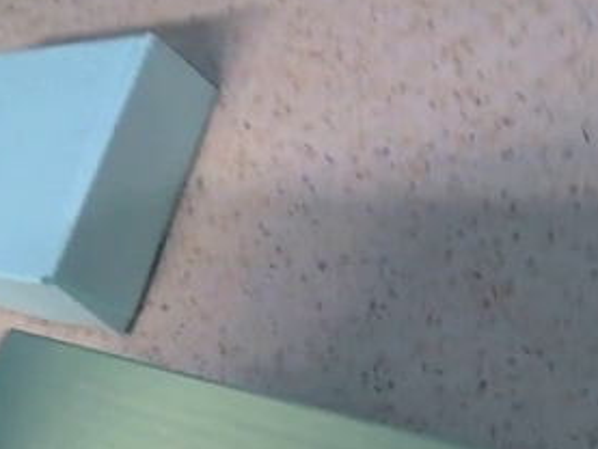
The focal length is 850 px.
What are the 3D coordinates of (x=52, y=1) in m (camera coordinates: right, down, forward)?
(-0.132, -0.118, 0.486)

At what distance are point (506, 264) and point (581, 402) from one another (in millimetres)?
49

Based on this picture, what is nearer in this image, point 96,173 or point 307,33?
point 96,173

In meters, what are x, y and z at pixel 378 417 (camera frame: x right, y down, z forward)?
(0.024, 0.058, 0.251)

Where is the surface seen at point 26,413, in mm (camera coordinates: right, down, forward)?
(-57, 39, 176)

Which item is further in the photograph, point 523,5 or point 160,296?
point 160,296

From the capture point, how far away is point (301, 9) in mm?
352

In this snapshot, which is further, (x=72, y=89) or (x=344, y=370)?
(x=72, y=89)

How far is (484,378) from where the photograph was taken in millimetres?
235

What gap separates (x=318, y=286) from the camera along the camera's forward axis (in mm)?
287

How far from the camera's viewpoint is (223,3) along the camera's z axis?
0.39 meters

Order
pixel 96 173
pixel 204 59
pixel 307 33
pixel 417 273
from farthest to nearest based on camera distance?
pixel 204 59 → pixel 307 33 → pixel 96 173 → pixel 417 273

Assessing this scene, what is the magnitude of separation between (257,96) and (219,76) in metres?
0.03

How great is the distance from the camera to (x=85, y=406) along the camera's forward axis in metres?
0.17

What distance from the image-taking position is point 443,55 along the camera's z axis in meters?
0.30

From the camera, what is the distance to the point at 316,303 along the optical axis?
28.4 centimetres

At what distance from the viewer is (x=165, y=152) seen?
34.0 centimetres

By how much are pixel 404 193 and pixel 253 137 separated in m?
0.08

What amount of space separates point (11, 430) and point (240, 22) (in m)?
0.24

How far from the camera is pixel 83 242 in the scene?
31.4 cm

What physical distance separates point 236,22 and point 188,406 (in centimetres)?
25.2

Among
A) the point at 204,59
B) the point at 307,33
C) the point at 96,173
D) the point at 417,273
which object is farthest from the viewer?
the point at 204,59

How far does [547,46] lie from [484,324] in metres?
0.09
